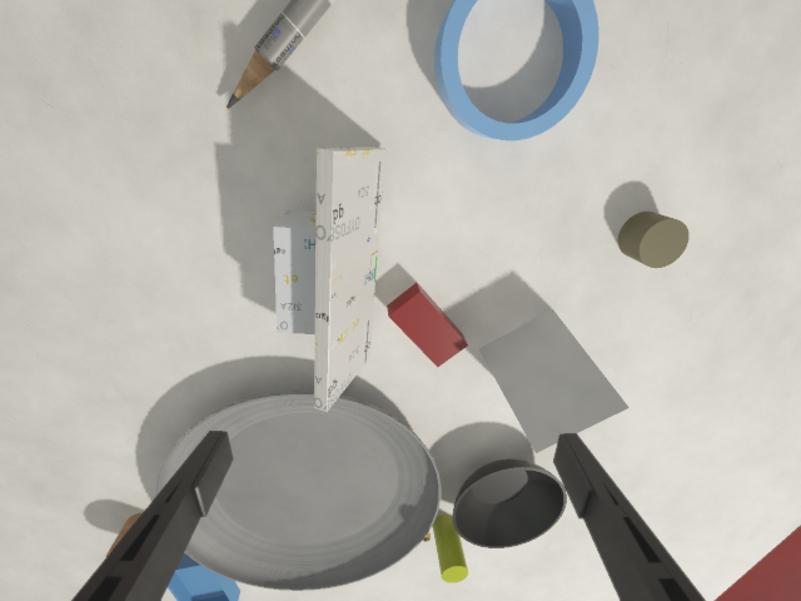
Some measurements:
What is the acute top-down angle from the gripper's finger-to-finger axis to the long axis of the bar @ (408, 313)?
approximately 50 deg
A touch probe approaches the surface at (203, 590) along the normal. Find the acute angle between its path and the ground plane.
approximately 90 deg
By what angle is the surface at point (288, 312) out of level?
approximately 0 deg
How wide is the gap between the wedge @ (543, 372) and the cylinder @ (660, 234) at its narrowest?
approximately 7.0 centimeters
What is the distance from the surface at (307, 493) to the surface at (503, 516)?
approximately 21.2 centimeters
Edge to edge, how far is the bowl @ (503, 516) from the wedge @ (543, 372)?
approximately 7.4 centimeters
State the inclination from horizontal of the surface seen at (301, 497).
approximately 0 deg
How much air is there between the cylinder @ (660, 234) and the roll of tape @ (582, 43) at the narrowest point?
approximately 10.6 centimeters
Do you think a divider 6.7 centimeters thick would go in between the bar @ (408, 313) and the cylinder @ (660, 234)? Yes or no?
yes
